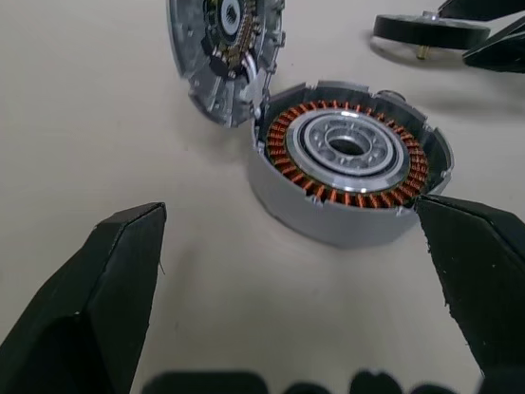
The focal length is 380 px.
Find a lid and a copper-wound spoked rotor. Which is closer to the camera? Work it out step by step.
Lid: pixel (226, 2), depth ~ 12.9 cm
Copper-wound spoked rotor: pixel (345, 152), depth ~ 16.0 cm
Comparison: 12.9 < 16.0
Answer: lid
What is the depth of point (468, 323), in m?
0.079
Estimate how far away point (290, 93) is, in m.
0.167
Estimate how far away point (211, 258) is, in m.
0.132
